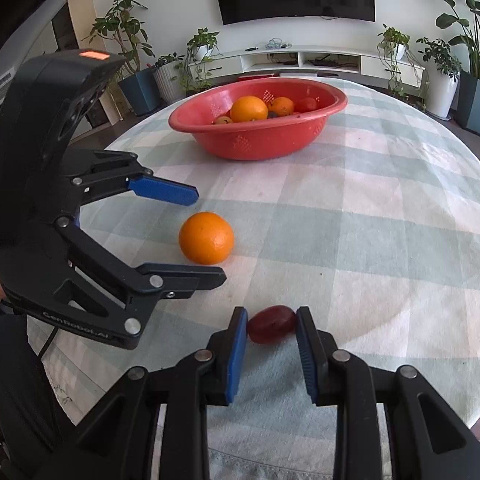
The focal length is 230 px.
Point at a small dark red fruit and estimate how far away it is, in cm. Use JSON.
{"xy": [272, 324], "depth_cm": 11.4}
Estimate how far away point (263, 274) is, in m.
0.15
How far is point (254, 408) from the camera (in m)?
0.10
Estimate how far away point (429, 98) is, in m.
1.18
